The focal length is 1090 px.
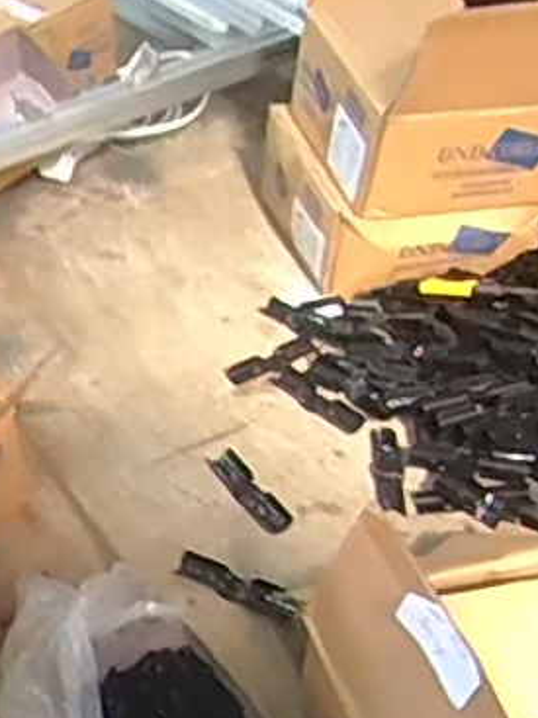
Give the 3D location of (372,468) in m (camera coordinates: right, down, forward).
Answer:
(0.115, 0.123, 1.232)

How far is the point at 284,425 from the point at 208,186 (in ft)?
1.636

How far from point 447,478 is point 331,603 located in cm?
36.5

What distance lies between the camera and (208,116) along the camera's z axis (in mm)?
1782

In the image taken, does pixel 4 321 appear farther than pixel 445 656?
Yes

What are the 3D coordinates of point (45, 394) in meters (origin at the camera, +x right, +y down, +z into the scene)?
(-0.263, 0.041, 1.288)

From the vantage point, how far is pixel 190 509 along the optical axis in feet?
3.828

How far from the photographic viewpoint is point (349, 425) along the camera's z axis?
128.6 cm

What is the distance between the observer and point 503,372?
130.0 centimetres

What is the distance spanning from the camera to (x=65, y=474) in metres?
1.195

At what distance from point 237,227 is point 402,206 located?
0.288 meters

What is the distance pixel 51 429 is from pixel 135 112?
0.663 metres

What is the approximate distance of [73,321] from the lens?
4.565ft

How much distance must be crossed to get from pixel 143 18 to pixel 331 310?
0.722 m

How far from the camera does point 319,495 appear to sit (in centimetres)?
120.5

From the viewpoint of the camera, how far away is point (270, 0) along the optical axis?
5.670 feet

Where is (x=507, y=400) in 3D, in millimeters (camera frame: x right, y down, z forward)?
(263, 50, 1261)

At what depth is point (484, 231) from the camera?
1453 millimetres

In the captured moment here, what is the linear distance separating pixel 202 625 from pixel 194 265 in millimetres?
598

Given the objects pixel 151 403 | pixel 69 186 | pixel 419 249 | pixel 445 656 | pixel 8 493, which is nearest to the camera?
pixel 445 656

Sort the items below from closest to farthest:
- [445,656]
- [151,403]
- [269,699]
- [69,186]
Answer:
[445,656] < [269,699] < [151,403] < [69,186]

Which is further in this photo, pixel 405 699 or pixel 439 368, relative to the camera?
pixel 439 368
